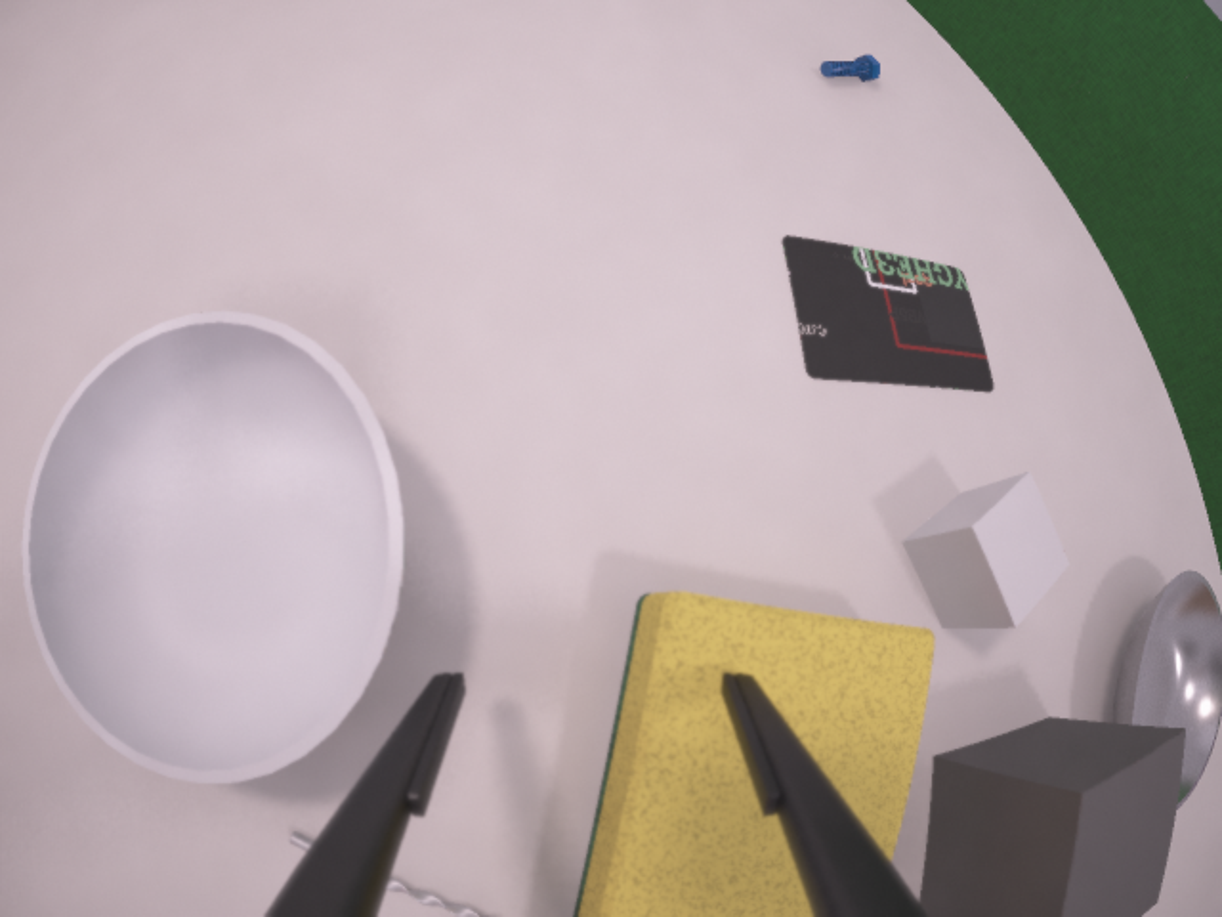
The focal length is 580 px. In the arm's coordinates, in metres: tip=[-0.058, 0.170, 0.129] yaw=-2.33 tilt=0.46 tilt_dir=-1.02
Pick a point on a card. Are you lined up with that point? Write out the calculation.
Card: at (884, 318)
Spot straight below the gripper: (577, 668)
Gap right in the picture ≈ 0.105 m
Gap up in the picture ≈ 0.110 m
Picture right, in the arm's axes = (cos(yaw), sin(yaw)) = (cos(-2.33), sin(-2.33)) = (-0.688, -0.725)
Picture up, in the arm's axes = (-sin(yaw), cos(yaw)) = (0.725, -0.688)
Move = gap right * picture right + gap up * picture up = 0.105 * (-0.688, -0.725) + 0.110 * (0.725, -0.688) = (0.008, -0.152) m
New position = tip + move = (-0.058, 0.170) + (0.008, -0.152) = (-0.050, 0.018) m
Length of the move = sqrt(0.008^2 + (-0.152)^2) = 0.152 m
Lined up (within 0.02 m)? 0.152 >= 0.02, so no
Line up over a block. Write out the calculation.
Block: at (988, 554)
Spot straight below the gripper: (577, 668)
Gap right in the picture ≈ 0.106 m
Gap up in the picture ≈ 0.023 m
Picture right, in the arm's axes = (cos(yaw), sin(yaw)) = (cos(-2.33), sin(-2.33)) = (-0.688, -0.725)
Picture up, in the arm's axes = (-sin(yaw), cos(yaw)) = (0.725, -0.688)
Move = gap right * picture right + gap up * picture up = 0.106 * (-0.688, -0.725) + 0.023 * (0.725, -0.688) = (-0.056, -0.093) m
New position = tip + move = (-0.058, 0.170) + (-0.056, -0.093) = (-0.114, 0.077) m
Length of the move = sqrt((-0.056)^2 + (-0.093)^2) = 0.109 m
Lined up to begin with (within 0.02 m)? 0.109 >= 0.02, so no
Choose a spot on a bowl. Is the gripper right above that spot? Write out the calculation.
Bowl: at (214, 547)
Spot straight below the gripper: (577, 668)
Gap right in the picture ≈ -0.098 m
Gap up in the picture ≈ 0.025 m
Picture right, in the arm's axes = (cos(yaw), sin(yaw)) = (cos(-2.33), sin(-2.33)) = (-0.688, -0.725)
Picture up, in the arm's axes = (-sin(yaw), cos(yaw)) = (0.725, -0.688)
Move = gap right * picture right + gap up * picture up = -0.098 * (-0.688, -0.725) + 0.025 * (0.725, -0.688) = (0.086, 0.054) m
New position = tip + move = (-0.058, 0.170) + (0.086, 0.054) = (0.028, 0.224) m
Length of the move = sqrt(0.086^2 + 0.054^2) = 0.102 m
Lined up (within 0.02 m)? 0.102 >= 0.02, so no
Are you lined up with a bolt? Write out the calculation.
Bolt: at (852, 69)
Spot straight below the gripper: (577, 668)
Gap right in the picture ≈ 0.120 m
Gap up in the picture ≈ 0.244 m
Picture right, in the arm's axes = (cos(yaw), sin(yaw)) = (cos(-2.33), sin(-2.33)) = (-0.688, -0.725)
Picture up, in the arm's axes = (-sin(yaw), cos(yaw)) = (0.725, -0.688)
Move = gap right * picture right + gap up * picture up = 0.120 * (-0.688, -0.725) + 0.244 * (0.725, -0.688) = (0.094, -0.255) m
New position = tip + move = (-0.058, 0.170) + (0.094, -0.255) = (0.036, -0.085) m
Length of the move = sqrt(0.094^2 + (-0.255)^2) = 0.272 m
Lined up (within 0.02 m)? 0.272 >= 0.02, so no
